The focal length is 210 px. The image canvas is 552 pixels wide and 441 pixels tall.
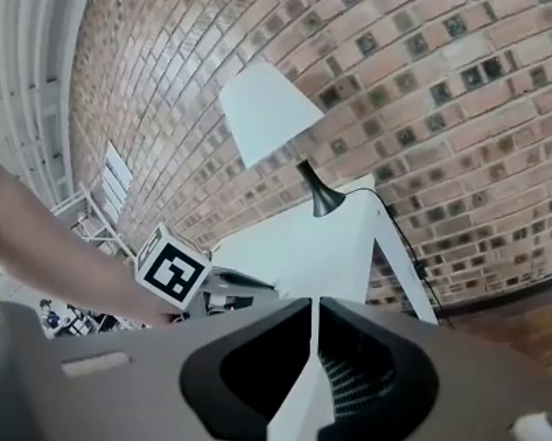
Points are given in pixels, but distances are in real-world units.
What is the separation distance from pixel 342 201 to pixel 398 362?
1.490 ft

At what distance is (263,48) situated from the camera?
445 millimetres

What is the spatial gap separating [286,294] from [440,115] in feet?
1.662

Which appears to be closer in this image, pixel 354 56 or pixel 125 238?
pixel 354 56

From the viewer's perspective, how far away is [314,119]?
0.366 metres

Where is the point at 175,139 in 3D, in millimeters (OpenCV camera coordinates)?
(-433, -327, 811)

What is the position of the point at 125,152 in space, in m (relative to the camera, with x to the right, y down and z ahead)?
(-0.918, -0.380, 1.094)

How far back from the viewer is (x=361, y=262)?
309mm

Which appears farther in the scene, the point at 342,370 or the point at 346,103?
the point at 346,103

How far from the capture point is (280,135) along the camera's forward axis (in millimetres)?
363

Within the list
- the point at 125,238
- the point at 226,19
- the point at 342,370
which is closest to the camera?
the point at 342,370

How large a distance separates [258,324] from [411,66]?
1.750ft

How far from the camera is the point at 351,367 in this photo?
0.258ft

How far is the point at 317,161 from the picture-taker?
0.570 metres

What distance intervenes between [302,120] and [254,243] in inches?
16.44

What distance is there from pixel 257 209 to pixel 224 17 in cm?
65.6

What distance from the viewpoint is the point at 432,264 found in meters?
0.577

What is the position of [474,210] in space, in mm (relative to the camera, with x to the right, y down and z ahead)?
(544, -14, 410)

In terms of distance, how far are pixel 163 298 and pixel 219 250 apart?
0.678 meters

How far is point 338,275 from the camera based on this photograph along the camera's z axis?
0.938 feet

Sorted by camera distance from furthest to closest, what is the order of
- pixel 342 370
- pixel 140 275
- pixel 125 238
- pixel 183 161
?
1. pixel 125 238
2. pixel 183 161
3. pixel 140 275
4. pixel 342 370

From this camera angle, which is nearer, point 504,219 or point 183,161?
point 504,219

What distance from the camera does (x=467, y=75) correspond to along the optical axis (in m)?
0.258
